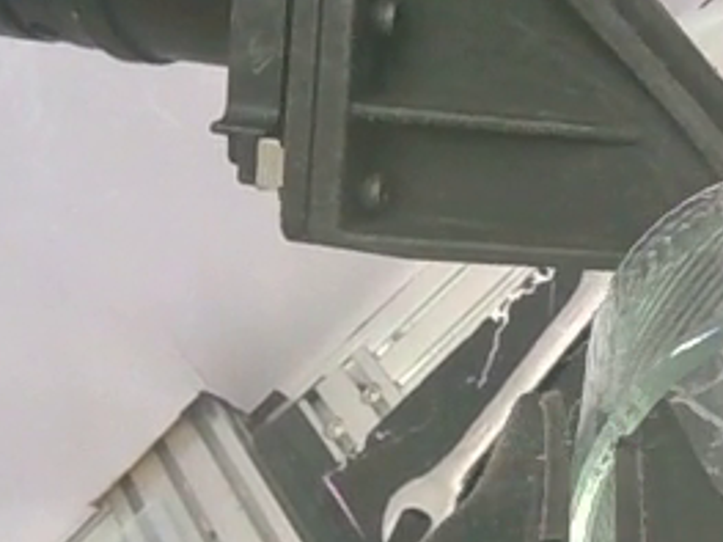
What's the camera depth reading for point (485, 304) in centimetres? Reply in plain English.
Its depth is about 68.8 centimeters.
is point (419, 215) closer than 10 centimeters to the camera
no
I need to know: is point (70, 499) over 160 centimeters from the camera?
no
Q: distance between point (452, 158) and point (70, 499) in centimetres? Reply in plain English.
Somewhere around 61.4 centimeters.
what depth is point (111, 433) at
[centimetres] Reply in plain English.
75.8 centimeters, roughly.
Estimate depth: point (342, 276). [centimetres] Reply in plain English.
76.7 centimeters from the camera.
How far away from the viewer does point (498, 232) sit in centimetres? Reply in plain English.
Maybe 20.9 centimeters.
